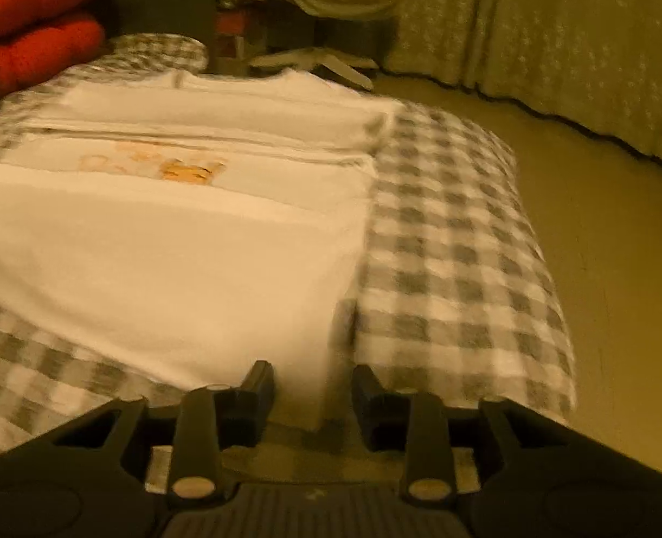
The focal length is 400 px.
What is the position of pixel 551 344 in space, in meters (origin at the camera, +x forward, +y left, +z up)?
(0.197, -0.123, -0.041)

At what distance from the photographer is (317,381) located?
0.161 meters

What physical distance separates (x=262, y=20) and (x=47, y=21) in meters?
1.522

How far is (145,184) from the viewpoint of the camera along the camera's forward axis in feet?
0.809

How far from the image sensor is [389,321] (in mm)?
194

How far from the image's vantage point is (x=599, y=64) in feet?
4.348

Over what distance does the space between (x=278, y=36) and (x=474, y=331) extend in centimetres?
199.2

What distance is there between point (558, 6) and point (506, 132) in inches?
26.05

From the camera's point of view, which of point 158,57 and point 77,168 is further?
point 158,57

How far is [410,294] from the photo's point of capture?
208 millimetres

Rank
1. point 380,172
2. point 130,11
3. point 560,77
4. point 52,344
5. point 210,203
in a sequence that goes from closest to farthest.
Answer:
point 52,344 → point 210,203 → point 380,172 → point 130,11 → point 560,77

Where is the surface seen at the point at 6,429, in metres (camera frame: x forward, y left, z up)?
(0.129, 0.149, -0.074)

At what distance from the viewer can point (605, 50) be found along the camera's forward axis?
1267 millimetres

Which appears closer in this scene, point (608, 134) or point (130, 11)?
point (130, 11)

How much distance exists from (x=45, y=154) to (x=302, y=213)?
0.842 ft

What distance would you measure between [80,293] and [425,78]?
189.9 cm

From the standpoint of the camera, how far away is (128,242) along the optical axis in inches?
8.39

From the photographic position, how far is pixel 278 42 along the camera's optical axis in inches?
70.41

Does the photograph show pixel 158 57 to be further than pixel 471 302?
Yes

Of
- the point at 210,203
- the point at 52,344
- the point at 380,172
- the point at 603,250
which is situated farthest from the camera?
the point at 603,250

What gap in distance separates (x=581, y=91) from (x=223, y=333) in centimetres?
191.8

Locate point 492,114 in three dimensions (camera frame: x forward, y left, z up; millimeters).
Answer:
(1546, -698, 663)

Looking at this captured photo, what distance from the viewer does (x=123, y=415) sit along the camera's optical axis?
72mm
